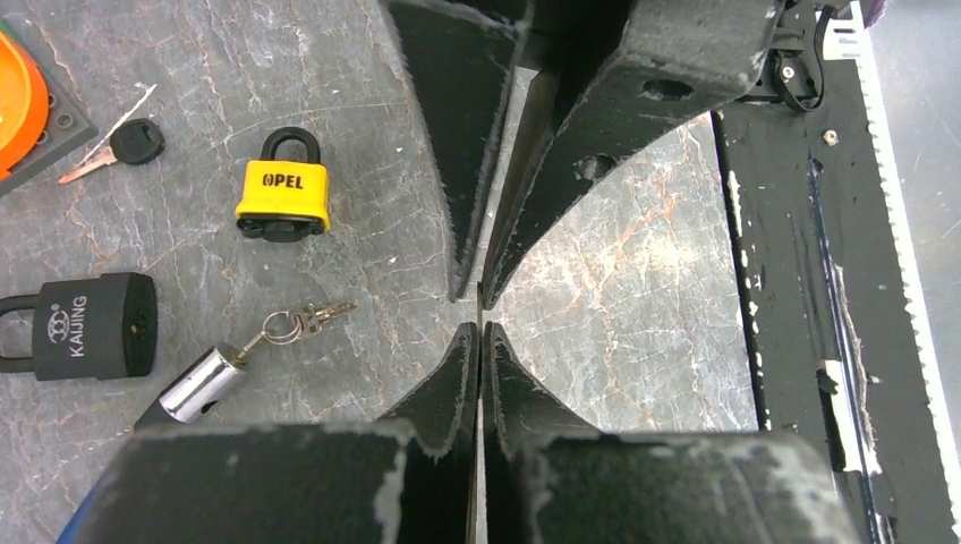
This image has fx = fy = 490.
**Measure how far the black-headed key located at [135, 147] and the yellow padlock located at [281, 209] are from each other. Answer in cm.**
About 10.8 cm

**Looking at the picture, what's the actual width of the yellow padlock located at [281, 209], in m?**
About 0.045 m

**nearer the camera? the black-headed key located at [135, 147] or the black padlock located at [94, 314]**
The black padlock

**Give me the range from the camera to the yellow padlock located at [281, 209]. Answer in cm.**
About 27.1 cm

